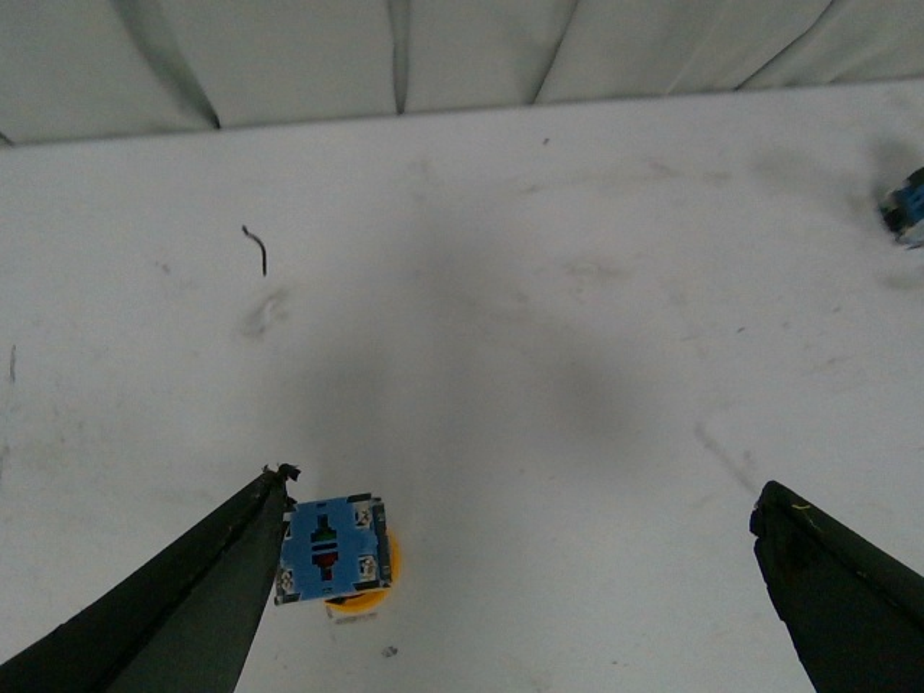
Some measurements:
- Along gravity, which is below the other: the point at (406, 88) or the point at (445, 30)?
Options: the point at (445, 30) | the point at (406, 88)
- the point at (406, 88)
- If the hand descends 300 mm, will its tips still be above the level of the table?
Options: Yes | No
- No
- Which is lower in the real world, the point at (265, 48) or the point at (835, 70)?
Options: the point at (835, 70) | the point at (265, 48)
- the point at (835, 70)
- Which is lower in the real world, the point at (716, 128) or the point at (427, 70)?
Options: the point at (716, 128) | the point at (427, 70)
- the point at (716, 128)
